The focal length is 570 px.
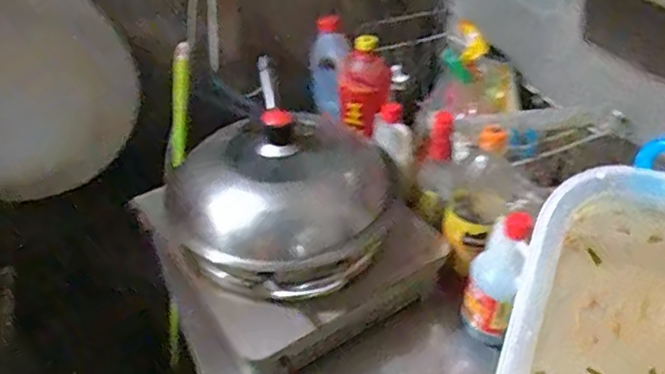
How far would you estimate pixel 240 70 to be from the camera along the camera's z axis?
117.2cm

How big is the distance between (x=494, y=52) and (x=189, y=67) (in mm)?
547

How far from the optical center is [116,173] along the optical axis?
1.114 m

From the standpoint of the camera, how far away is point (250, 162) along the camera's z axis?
0.806m

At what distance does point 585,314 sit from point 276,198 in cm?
43.1

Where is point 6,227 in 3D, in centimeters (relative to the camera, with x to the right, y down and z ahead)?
(-62.2, 7.7, 107.1)

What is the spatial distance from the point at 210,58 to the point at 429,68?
47.5cm

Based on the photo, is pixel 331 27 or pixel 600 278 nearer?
pixel 600 278

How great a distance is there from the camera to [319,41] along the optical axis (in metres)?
1.140

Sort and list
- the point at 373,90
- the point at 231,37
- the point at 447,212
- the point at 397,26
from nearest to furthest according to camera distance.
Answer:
the point at 447,212, the point at 373,90, the point at 231,37, the point at 397,26

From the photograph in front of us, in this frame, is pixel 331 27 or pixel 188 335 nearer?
pixel 188 335

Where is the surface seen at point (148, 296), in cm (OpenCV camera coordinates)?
(-29.2, 17.3, 89.2)

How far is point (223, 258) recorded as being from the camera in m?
0.762

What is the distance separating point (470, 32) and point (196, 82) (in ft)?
1.747

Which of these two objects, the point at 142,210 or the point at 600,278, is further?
the point at 142,210

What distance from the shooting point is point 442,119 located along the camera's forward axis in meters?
0.863

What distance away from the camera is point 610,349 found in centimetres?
42.3

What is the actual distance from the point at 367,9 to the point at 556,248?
0.932 metres

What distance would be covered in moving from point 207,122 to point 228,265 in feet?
1.737

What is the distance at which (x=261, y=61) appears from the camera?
104.1 cm

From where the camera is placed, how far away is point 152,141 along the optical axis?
1.126 m

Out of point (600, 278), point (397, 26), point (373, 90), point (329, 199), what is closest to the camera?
point (600, 278)

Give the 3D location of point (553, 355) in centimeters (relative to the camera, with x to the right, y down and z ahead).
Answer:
(16.5, 12.6, 42.9)
